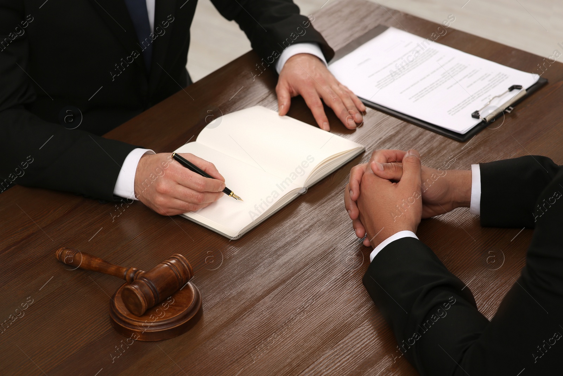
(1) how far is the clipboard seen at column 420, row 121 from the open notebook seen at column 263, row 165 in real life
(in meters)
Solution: ~0.250 m
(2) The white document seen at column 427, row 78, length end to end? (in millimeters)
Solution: ~317 mm
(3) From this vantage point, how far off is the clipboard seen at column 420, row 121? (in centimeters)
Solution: ~115.5 cm
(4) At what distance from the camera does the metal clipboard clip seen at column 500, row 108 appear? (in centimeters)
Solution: ~114.4 cm
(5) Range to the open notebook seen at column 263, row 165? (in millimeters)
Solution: ~1090 mm
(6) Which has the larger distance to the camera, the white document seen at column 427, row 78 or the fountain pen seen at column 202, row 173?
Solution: the white document
